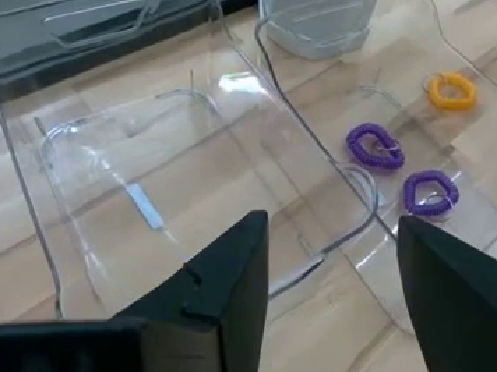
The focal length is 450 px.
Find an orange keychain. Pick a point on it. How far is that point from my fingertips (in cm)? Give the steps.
Where the fingertips would meet: at (340, 234), depth ≈ 11.0 cm
Orange keychain: at (448, 103), depth ≈ 45.9 cm
Ahead = object depth − fingertip depth = 45.9 − 11.0 = 34.9 cm
Right of the fingertips ≈ 14.3 cm
Down from the fingertips ≈ -7.1 cm
Distance = √(ahead² + right² + down²) = √(34.9² + 14.3² + (-7.1)²) = 38.4 cm
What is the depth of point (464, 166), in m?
0.418
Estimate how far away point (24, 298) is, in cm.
29.1
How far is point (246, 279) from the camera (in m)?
0.075
